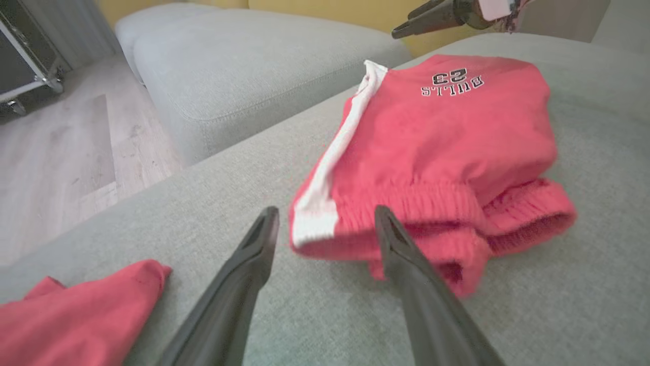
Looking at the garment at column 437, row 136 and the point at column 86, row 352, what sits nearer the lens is the point at column 86, row 352.
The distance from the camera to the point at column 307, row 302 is 13.4 cm.
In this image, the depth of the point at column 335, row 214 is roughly 12.4 cm.
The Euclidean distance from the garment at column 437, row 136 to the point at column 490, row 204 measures 4.9 cm.
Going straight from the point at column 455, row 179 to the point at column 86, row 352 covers 18.4 cm.
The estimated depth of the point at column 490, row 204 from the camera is 13.2 cm.
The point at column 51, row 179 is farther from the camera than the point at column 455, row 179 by 84.2 cm.
